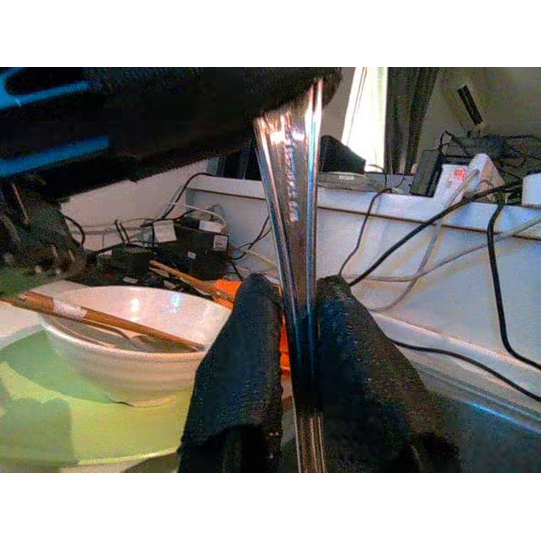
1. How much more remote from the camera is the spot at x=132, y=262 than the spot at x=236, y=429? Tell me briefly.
49.1 centimetres farther.
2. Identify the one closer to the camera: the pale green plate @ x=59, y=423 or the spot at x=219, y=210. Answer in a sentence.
The pale green plate @ x=59, y=423 is closer to the camera.
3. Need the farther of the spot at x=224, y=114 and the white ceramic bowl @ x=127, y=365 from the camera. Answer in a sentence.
I think the white ceramic bowl @ x=127, y=365.
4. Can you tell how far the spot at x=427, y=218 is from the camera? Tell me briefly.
Roughly 48.7 centimetres from the viewpoint.
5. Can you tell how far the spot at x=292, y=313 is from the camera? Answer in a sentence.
It's roughly 8.4 centimetres from the lens.
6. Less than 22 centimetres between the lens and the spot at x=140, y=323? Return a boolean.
False
